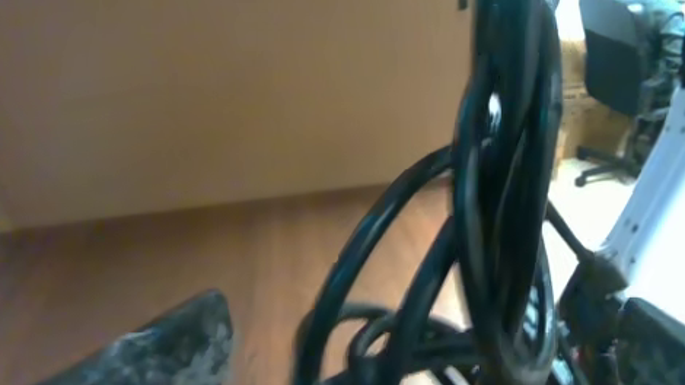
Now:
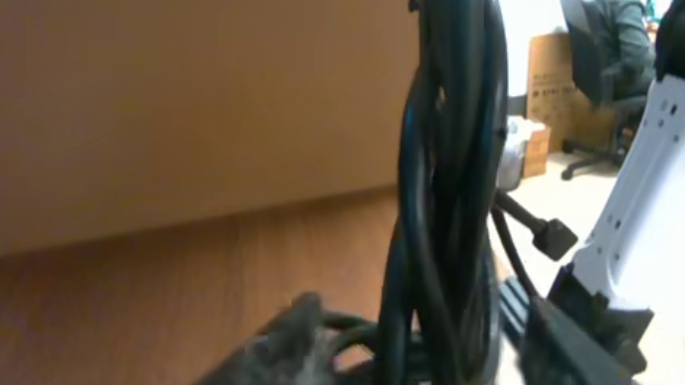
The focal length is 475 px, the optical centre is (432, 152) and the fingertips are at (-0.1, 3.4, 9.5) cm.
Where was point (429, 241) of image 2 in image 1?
[479, 220]
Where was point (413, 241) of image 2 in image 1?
[461, 220]
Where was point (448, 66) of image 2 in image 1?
[505, 59]
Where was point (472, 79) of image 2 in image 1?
[529, 73]
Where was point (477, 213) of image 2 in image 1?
[535, 195]
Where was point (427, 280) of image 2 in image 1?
[473, 261]
